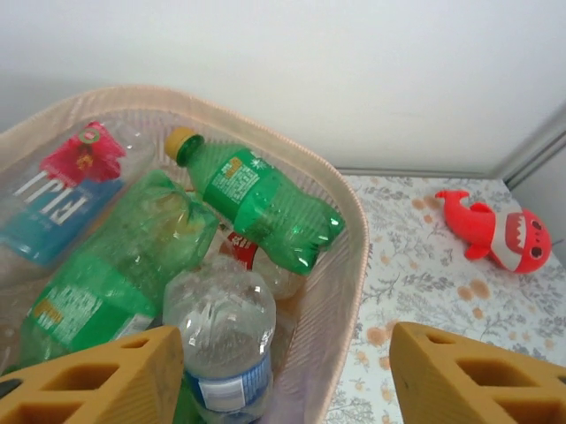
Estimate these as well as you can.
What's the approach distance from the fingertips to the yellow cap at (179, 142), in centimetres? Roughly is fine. 22 centimetres.
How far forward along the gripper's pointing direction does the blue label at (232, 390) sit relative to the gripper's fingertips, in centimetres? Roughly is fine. 6 centimetres.
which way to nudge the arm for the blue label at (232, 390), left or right Left.
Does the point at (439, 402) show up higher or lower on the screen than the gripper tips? Lower.
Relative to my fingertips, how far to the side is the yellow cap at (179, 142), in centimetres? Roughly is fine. 9 centimetres left.
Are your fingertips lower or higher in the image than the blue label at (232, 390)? Higher.
